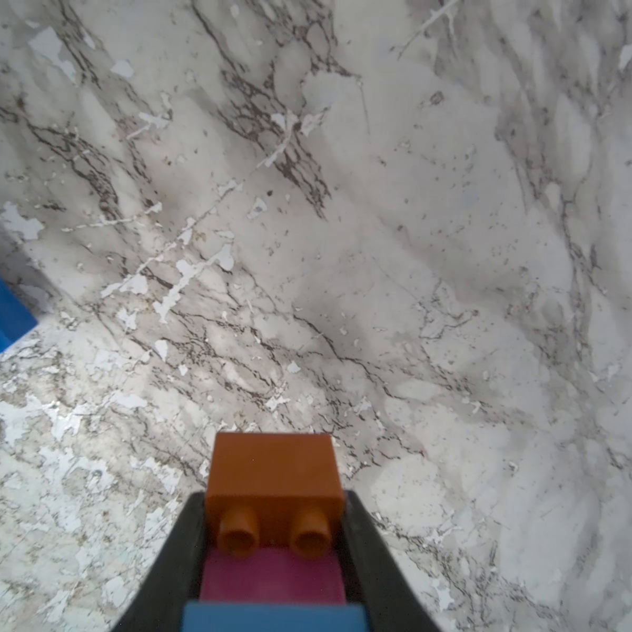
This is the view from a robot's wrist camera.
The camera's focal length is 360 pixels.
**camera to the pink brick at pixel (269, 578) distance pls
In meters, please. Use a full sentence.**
The depth of the pink brick at pixel (269, 578) is 0.07 m.

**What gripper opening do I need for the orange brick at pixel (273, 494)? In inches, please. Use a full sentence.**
Edge to edge, the orange brick at pixel (273, 494) spans 1 in.

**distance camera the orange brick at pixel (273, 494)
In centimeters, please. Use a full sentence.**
From the viewpoint of this photo, the orange brick at pixel (273, 494) is 8 cm away.

